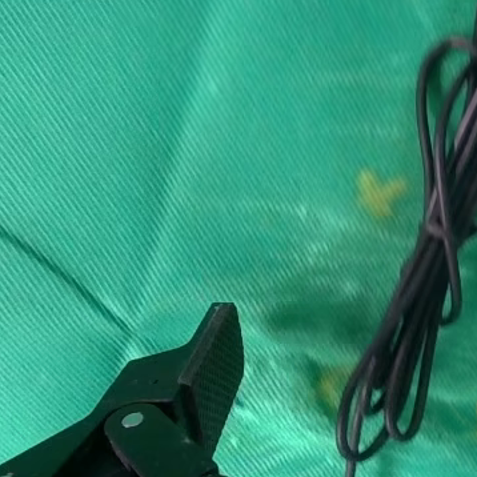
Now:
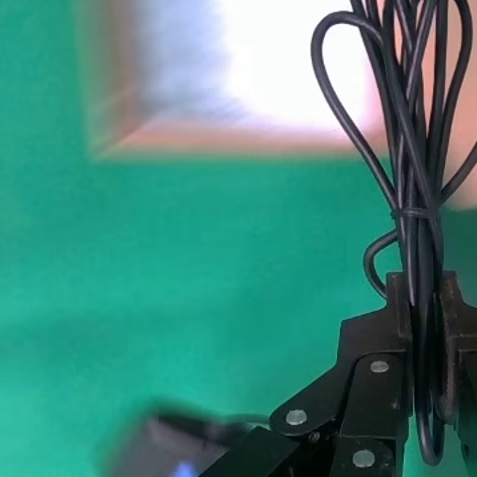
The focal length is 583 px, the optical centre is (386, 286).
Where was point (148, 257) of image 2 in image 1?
out of view
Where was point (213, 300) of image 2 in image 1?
out of view
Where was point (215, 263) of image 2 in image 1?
out of view
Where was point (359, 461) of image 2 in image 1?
on the gripper
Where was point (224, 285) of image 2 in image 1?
out of view
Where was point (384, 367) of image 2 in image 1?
on the gripper
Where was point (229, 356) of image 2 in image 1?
out of view
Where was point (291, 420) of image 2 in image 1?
on the gripper
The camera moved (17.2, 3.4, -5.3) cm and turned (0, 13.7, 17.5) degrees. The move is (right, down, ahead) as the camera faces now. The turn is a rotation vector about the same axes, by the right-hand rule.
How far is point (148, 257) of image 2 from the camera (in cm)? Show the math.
Match in image 1: out of view, so can't triangulate
Estimated depth: about 27.8 cm
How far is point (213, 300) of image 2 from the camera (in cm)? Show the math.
Match in image 1: out of view, so can't triangulate
Estimated depth: about 29.2 cm
